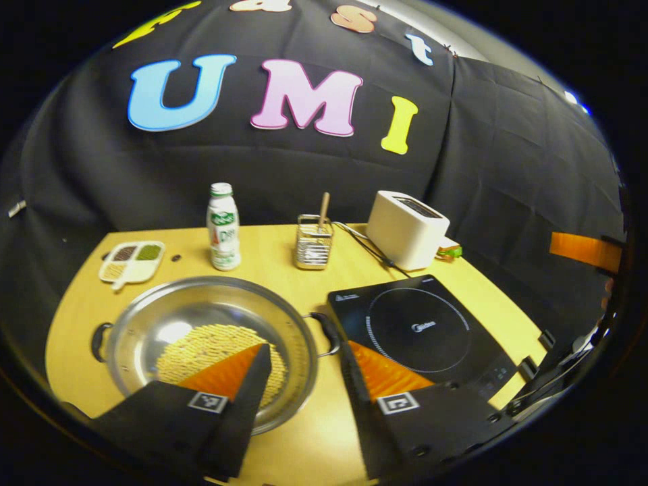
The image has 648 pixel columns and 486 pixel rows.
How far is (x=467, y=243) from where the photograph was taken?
2.961ft

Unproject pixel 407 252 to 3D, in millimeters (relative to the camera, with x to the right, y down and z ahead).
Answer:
(202, 26, 495)

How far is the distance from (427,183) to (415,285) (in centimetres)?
76.2

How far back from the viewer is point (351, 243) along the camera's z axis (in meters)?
0.62

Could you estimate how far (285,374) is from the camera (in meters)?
0.23

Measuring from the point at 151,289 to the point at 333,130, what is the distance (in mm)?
718

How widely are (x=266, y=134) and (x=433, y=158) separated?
755mm

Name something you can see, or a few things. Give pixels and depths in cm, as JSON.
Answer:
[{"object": "induction cooktop", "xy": [419, 331], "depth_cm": 29.0}]

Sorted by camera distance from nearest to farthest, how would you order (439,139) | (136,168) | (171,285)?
(171,285)
(136,168)
(439,139)

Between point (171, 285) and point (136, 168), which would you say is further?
point (136, 168)

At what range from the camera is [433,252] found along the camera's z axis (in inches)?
19.41

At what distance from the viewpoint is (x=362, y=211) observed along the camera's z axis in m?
0.87

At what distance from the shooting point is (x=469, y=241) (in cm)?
90.2

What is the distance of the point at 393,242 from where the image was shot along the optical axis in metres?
0.54

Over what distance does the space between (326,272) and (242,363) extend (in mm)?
378

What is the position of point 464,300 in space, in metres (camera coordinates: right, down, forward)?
(0.333, 0.150, 0.413)

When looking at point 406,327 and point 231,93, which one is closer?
point 406,327

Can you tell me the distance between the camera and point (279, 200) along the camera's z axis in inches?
27.59
